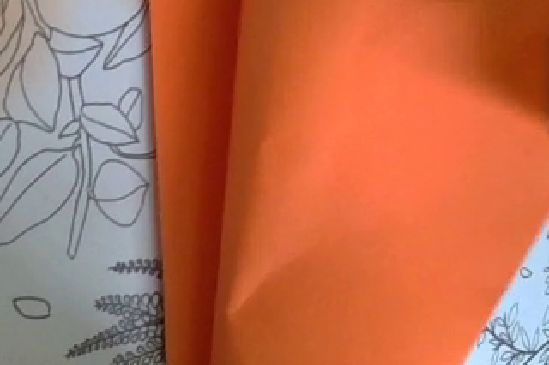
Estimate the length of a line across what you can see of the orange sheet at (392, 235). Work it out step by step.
True size ≈ 5.6 cm
Endpoints: (163, 242), (535, 232)
Size in pixels = √((535 − 163)² + (242 − 232)²) = 372 px
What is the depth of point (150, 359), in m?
0.102
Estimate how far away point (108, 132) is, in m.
0.095
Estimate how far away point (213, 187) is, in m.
0.102
